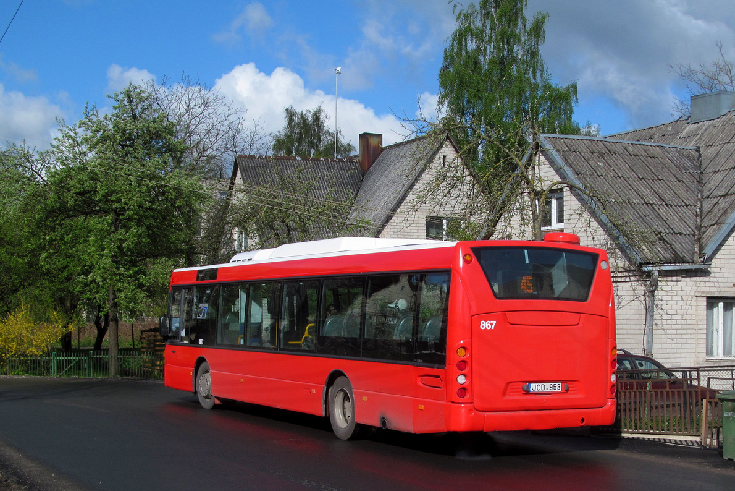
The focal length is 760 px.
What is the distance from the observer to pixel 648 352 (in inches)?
717

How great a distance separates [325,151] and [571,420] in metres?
54.5

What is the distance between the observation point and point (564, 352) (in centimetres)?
949

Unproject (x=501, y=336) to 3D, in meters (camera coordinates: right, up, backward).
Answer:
(1.62, -1.10, -9.12)

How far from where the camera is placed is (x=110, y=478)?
836cm

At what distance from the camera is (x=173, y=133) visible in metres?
30.6

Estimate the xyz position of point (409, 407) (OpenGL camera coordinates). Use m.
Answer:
(0.53, -2.04, -9.58)

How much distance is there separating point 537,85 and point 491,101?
2825 mm

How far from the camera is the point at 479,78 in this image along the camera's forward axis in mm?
38678

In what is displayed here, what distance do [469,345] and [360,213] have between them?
1021 inches

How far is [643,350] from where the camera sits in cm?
1852

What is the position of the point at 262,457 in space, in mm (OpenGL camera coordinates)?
(-1345, -2702, -9682)

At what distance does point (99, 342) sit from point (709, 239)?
30.3 metres

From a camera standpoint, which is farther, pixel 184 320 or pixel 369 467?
pixel 184 320

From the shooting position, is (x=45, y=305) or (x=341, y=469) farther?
(x=45, y=305)

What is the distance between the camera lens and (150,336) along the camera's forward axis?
3205cm

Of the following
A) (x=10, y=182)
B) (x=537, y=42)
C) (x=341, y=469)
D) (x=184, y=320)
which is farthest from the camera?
(x=537, y=42)

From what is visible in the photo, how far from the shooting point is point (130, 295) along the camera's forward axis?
27.6 m

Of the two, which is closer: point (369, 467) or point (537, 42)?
point (369, 467)

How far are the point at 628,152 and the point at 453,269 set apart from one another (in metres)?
15.2

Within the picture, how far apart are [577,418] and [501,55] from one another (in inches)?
1279

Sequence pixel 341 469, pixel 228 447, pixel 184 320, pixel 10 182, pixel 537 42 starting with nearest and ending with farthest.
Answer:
pixel 341 469, pixel 228 447, pixel 184 320, pixel 10 182, pixel 537 42

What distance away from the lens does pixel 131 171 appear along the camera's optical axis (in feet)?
93.2
